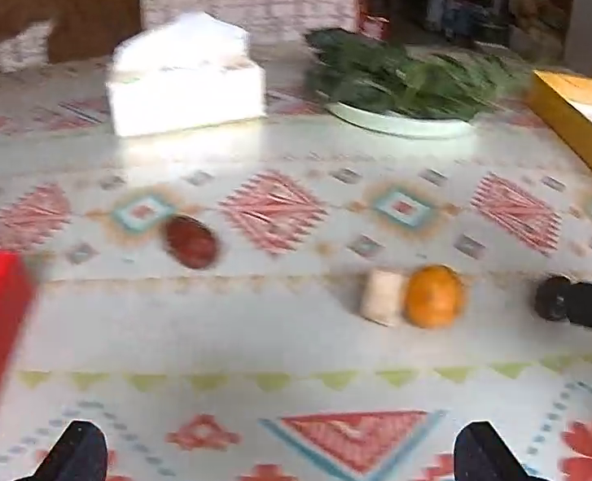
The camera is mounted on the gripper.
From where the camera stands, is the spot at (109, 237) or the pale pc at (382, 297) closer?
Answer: the pale pc at (382, 297)
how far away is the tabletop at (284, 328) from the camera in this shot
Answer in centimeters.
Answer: 25.7 centimeters
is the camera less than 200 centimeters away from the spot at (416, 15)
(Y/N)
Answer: N
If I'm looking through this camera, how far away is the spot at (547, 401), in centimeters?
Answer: 21.9 centimeters
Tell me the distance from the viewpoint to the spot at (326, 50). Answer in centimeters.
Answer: 50.3 centimeters
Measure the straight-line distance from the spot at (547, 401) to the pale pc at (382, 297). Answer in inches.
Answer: 4.0 inches
